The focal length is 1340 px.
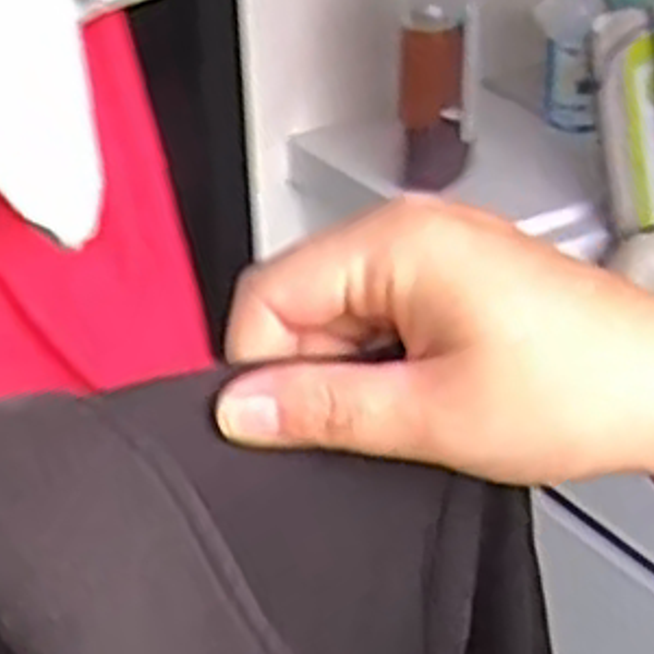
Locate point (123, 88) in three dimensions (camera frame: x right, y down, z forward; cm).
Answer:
(-12.1, -14.1, 82.8)

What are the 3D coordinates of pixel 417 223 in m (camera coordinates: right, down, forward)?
(0.021, -0.024, 0.318)

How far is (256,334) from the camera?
329mm

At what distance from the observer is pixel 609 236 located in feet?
4.321

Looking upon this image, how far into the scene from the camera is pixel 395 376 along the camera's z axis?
315 mm

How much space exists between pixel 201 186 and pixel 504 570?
1144mm

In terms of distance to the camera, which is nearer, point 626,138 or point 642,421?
point 642,421

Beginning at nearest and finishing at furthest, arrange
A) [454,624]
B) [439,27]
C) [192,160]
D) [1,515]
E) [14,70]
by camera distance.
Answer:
[1,515]
[454,624]
[14,70]
[439,27]
[192,160]

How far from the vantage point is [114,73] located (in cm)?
82.2

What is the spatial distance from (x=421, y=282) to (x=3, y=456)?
0.102m

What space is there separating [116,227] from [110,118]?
0.228 ft

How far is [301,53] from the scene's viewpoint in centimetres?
146.1

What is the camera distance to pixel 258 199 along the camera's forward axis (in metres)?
1.516

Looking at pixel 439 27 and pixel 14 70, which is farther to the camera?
pixel 439 27

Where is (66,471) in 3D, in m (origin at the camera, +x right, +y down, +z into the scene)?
(-0.055, 0.031, 0.289)

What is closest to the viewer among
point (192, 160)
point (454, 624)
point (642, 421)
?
point (642, 421)

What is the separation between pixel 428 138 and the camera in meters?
1.347

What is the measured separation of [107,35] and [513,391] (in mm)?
562

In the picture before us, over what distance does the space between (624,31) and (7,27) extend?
2.347 feet

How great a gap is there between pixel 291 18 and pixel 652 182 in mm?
423

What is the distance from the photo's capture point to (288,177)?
4.986ft

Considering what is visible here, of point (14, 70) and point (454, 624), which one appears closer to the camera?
point (454, 624)

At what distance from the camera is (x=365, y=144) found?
1499 millimetres
